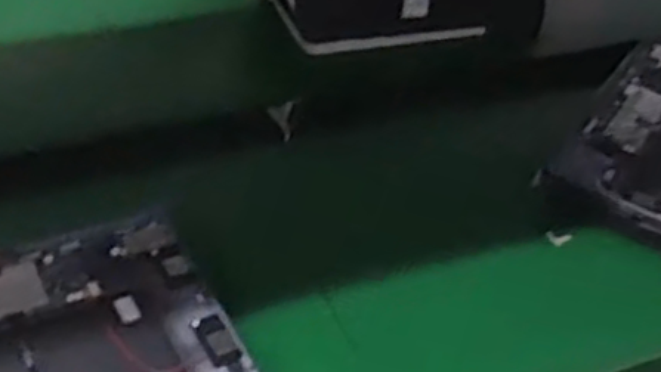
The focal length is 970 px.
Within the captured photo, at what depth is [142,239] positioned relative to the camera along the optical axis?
2.106 feet

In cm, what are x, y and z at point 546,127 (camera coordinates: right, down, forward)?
(17.1, -4.6, 76.1)

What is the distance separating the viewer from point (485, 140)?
2.464 feet

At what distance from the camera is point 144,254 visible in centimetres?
63.2

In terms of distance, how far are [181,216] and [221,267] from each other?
5.8 centimetres

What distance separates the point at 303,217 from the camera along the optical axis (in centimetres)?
70.3

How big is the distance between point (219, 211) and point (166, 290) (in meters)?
0.110

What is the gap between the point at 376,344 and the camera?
24.84 inches

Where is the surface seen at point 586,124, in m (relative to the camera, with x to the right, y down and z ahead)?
(0.204, -0.049, 0.766)

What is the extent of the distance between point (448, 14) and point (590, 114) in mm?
218

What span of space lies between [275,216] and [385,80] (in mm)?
183

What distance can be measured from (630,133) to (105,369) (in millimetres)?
450

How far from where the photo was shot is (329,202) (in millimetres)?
715

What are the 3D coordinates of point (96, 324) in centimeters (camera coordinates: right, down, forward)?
(-14.0, 8.3, 58.3)

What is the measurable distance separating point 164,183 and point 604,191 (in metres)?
0.325

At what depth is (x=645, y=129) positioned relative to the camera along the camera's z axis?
0.777 meters

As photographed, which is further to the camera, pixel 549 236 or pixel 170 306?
pixel 549 236

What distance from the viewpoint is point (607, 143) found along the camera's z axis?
2.465ft

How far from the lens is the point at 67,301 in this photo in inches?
23.51
